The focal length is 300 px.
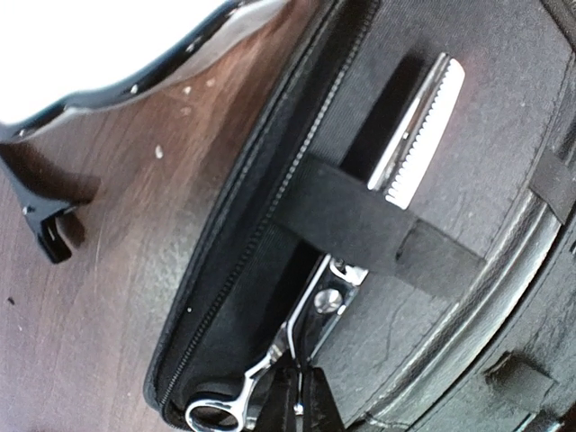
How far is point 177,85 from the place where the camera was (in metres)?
0.083

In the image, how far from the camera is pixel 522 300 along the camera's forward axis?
0.095 m

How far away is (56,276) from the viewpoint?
10.1 centimetres

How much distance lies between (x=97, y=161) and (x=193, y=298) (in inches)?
2.32

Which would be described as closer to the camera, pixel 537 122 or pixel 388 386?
pixel 537 122

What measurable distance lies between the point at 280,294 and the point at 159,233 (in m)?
0.046

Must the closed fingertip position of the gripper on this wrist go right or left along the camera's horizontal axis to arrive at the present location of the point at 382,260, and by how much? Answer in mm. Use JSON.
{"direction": "right", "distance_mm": 21}

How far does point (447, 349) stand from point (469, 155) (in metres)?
0.074

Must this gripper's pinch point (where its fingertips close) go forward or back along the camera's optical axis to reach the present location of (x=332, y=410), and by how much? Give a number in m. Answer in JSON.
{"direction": "back", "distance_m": 0.026}

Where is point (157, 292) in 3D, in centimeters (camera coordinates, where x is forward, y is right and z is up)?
(10.3, -5.2, -2.5)

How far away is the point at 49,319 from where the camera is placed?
10.7 centimetres

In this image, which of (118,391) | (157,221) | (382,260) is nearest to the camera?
(382,260)

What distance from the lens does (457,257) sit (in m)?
0.092

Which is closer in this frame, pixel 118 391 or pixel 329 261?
pixel 329 261

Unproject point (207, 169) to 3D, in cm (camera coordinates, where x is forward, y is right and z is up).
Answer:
(9.1, -2.8, 1.7)

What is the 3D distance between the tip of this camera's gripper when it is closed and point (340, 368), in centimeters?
1.9

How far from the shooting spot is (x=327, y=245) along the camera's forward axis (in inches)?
3.04

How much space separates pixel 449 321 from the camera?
0.325 ft

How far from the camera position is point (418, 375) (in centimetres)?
10.6

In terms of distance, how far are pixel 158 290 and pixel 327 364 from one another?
6.8 centimetres

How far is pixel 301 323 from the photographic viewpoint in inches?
3.21

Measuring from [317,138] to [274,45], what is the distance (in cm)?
3.3

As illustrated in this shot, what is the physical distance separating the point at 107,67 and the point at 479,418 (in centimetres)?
17.5

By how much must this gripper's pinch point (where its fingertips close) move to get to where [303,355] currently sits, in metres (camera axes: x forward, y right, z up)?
(-0.009, 0.001, 0.014)

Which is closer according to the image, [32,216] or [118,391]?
[32,216]

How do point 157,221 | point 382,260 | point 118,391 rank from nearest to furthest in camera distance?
point 382,260
point 157,221
point 118,391

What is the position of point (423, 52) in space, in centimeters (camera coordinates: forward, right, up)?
(7.6, 3.8, 5.2)
